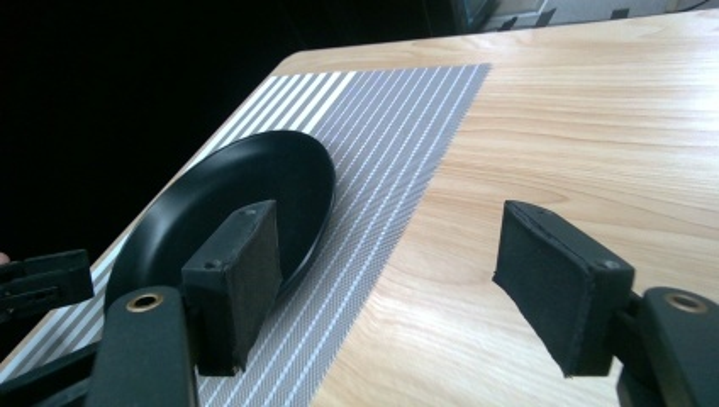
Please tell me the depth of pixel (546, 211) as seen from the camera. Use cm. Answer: 9.3 centimeters
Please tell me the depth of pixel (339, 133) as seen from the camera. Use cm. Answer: 34.9 centimeters
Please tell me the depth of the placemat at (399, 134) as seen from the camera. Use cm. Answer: 31.1 centimeters
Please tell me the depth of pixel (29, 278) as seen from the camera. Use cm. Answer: 23.2 centimeters
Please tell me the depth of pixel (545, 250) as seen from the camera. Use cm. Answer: 8.1 centimeters
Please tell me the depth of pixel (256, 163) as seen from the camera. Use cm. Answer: 35.0 centimeters
